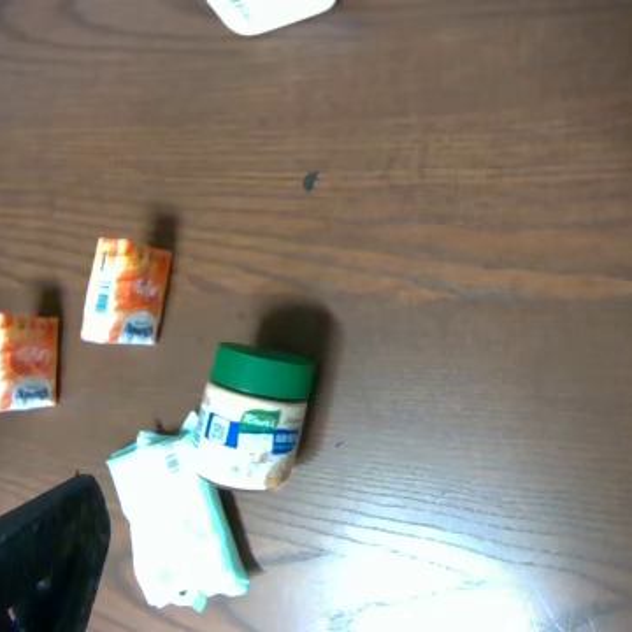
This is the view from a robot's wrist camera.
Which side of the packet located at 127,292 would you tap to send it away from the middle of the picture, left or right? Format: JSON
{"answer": "right"}

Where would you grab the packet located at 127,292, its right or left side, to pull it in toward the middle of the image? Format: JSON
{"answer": "right"}

